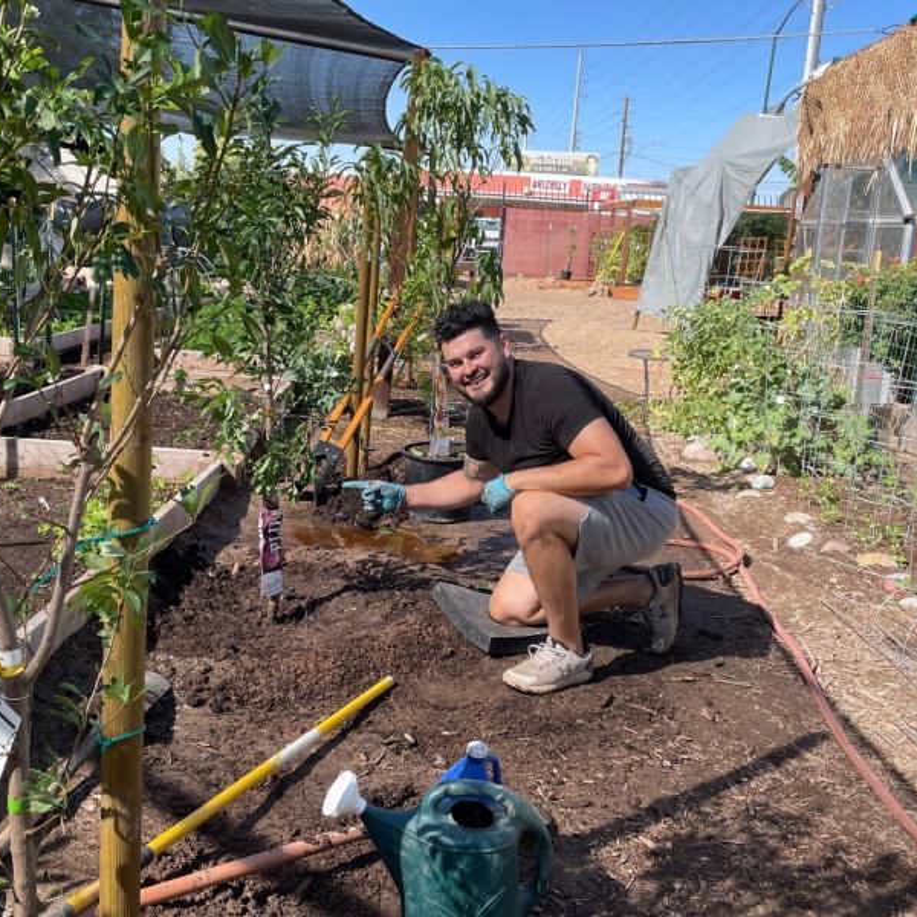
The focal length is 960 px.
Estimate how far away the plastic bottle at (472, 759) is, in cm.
221.9
